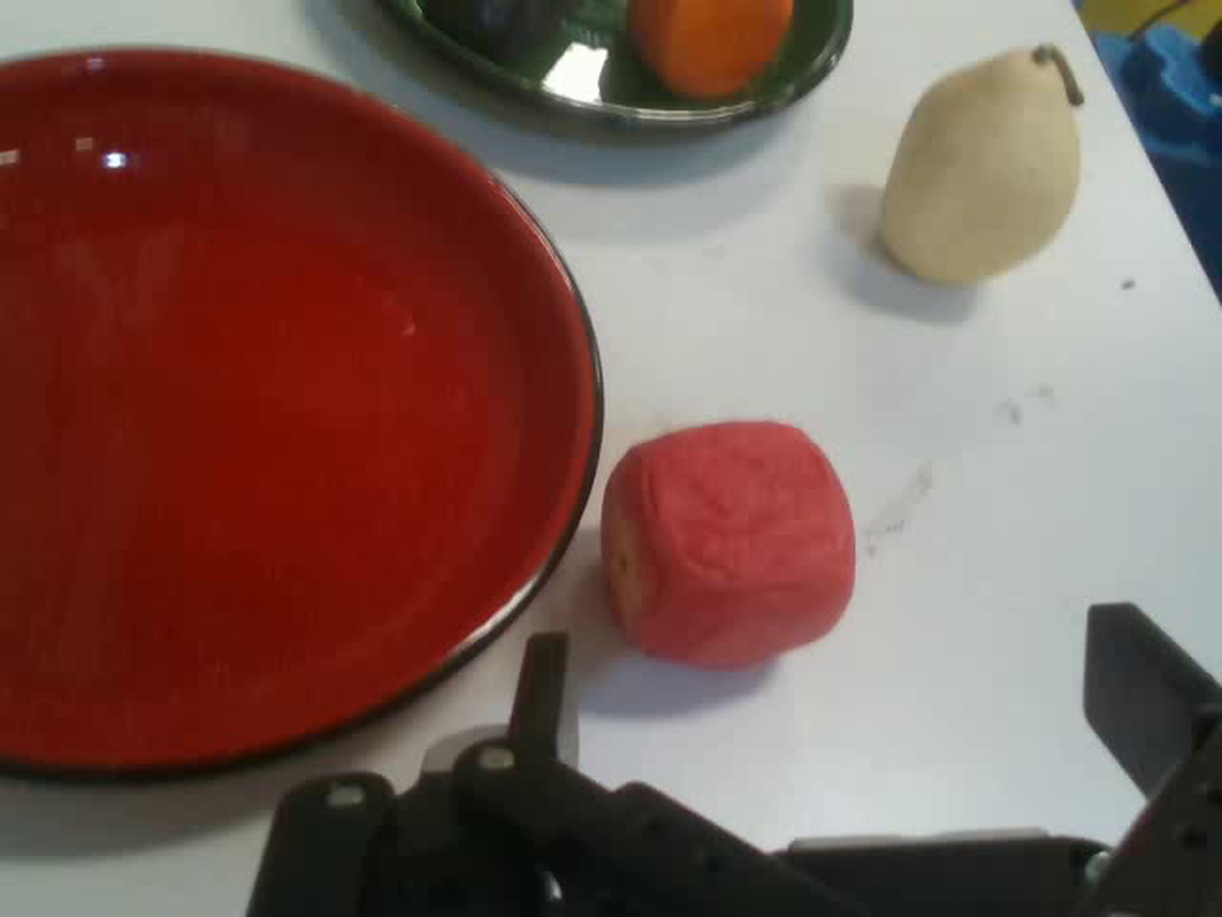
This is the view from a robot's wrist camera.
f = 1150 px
(1) Depth check: which is nearer the camera, the red plate or the red block?
Solution: red block
(2) Any idea how wide the red block is? Answer in centimeters. No need to be exact. Leave out the unit.
Solution: 7
(3) how far away is the red block near (732, 541) from the red plate near (249, 383)
Answer in centimeters. No need to be exact. Leave out the unit.
Solution: 16
